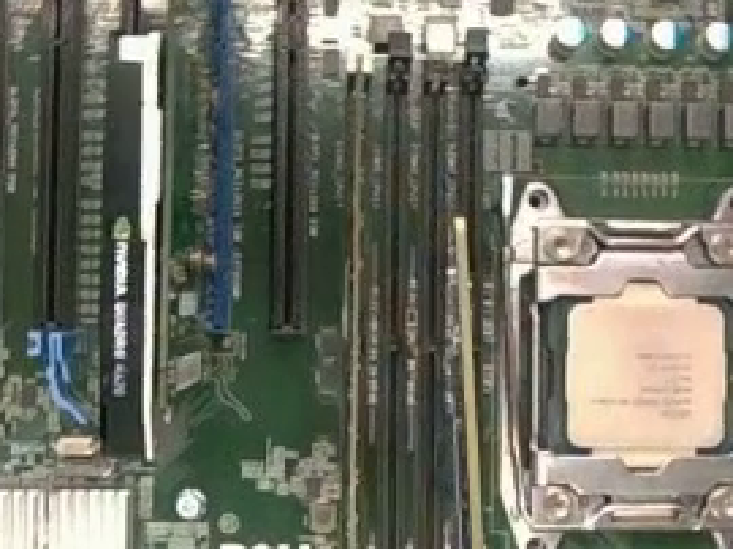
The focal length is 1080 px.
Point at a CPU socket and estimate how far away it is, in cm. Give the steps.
Position in the image: (639, 379)
Opposite edges: (643, 221), (643, 531)
Apparent size = 531 − 221 = 310 px
Real size ≈ 8.4 cm
Depth = focal length × real size ÷ apparent size = 1080 × 8.4 ÷ 310 = 29.3 cm
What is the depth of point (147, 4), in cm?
23.6
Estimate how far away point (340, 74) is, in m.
0.294
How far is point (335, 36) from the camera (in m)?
0.293
